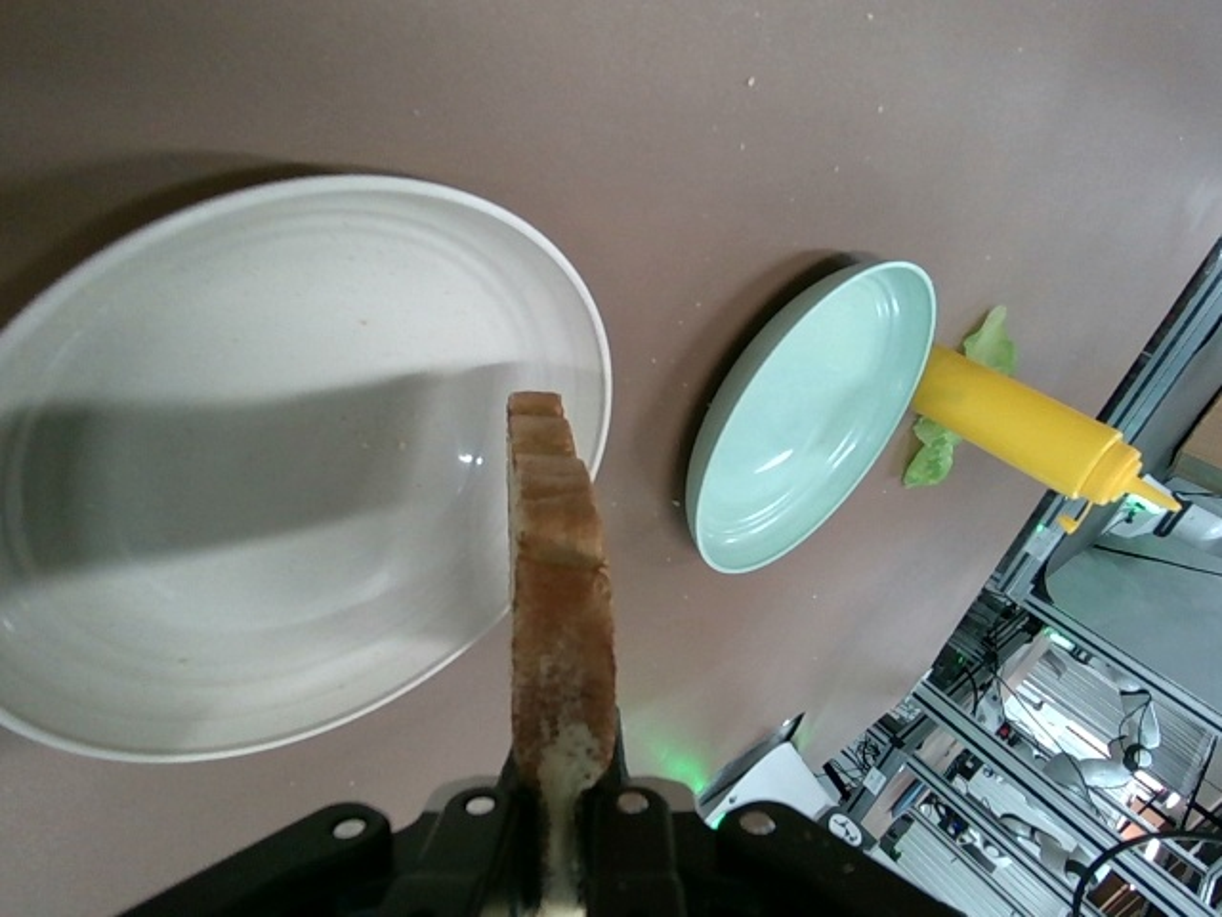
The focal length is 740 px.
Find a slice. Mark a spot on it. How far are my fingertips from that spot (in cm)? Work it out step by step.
Where the fingertips would meet: pixel (571, 746), depth ≈ 16.4 cm
Slice: pixel (564, 612), depth ≈ 12.7 cm
Forward = object depth - fingertip depth = 12.7 - 16.4 = -3.7 cm
Right of the fingertips ≈ 0.1 cm
Down from the fingertips ≈ -3.7 cm
Distance = sqrt(forward^2 + right^2 + down^2) = sqrt((-3.7)^2 + 0.1^2 + (-3.7)^2) = 5.2 cm
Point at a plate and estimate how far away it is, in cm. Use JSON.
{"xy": [231, 497], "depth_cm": 21.9}
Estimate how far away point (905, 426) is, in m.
0.59
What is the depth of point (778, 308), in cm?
37.2
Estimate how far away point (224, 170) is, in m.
0.18
